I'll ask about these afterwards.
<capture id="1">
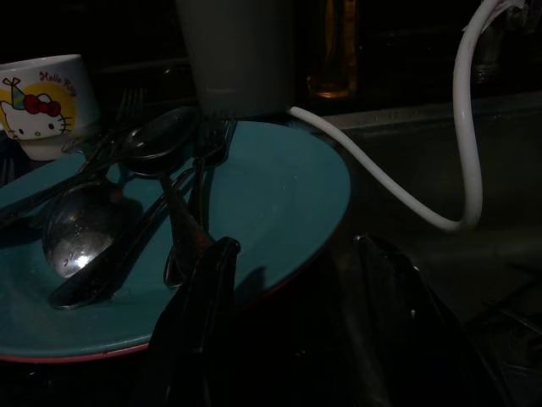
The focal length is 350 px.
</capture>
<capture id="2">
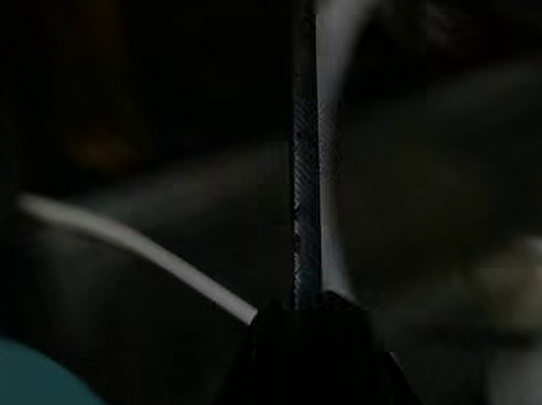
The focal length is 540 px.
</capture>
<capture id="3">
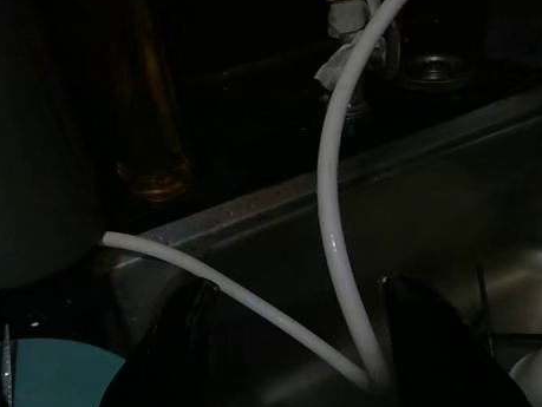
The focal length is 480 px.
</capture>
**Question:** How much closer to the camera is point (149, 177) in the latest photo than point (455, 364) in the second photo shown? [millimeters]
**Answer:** 103 millimeters.

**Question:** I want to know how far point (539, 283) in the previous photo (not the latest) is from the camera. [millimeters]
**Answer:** 527 millimeters.

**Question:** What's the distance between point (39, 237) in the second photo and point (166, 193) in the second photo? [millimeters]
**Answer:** 80 millimeters.

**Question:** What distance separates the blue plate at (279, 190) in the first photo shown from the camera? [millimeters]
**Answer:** 213 millimeters.

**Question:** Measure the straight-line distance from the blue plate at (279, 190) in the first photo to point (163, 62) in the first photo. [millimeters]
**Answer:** 334 millimeters.

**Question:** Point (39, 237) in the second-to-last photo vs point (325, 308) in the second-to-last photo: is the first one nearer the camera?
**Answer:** Nope.

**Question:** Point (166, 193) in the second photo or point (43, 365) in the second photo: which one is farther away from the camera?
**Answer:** Point (166, 193) in the second photo.

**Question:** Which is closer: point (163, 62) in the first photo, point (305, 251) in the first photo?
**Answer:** Point (305, 251) in the first photo.

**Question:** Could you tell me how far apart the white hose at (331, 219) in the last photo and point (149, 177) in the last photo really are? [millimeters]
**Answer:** 181 millimeters.

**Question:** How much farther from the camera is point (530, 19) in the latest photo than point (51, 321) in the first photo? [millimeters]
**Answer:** 353 millimeters.

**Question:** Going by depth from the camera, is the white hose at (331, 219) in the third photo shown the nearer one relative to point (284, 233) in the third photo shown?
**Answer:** Yep.

